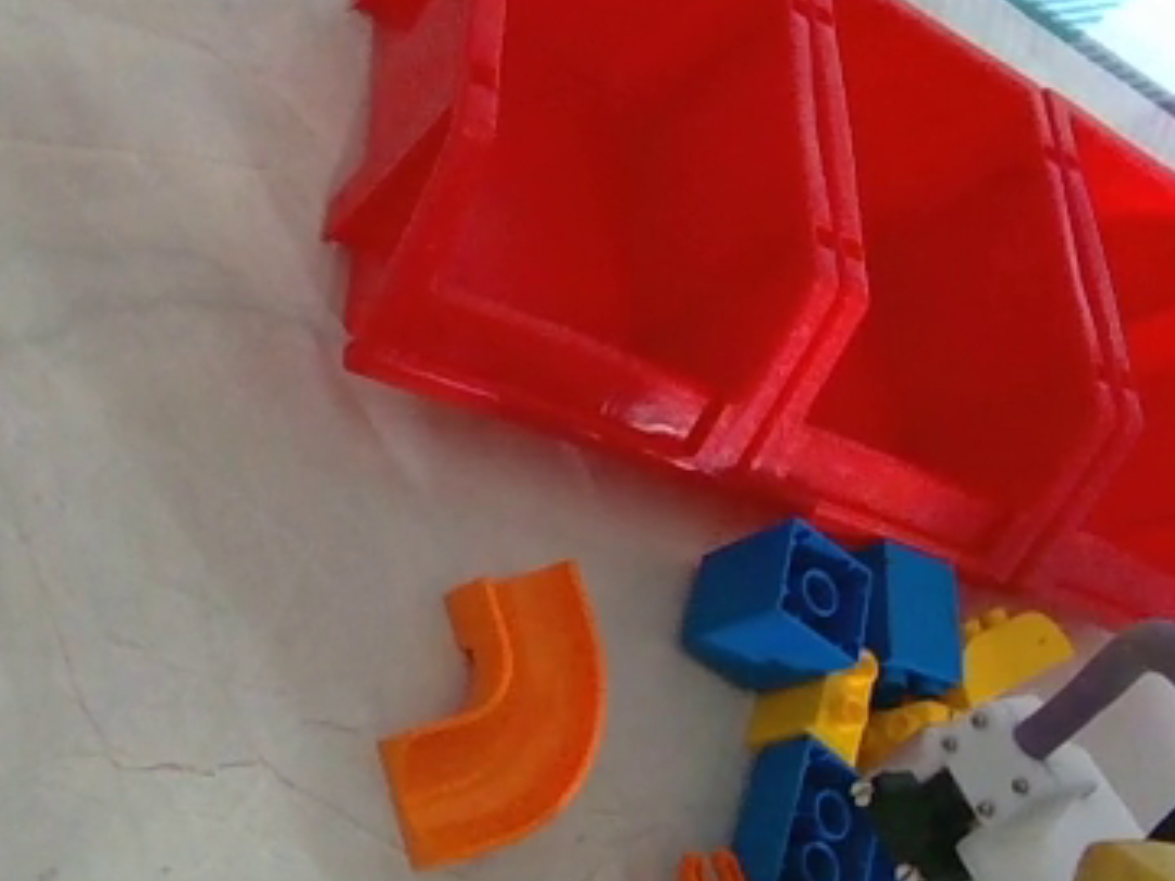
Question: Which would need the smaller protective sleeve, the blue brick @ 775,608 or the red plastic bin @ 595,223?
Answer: The blue brick.

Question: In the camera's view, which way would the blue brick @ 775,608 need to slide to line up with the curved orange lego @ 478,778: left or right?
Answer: Left.

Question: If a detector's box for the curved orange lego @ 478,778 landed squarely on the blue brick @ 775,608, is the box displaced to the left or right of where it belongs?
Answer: Right.

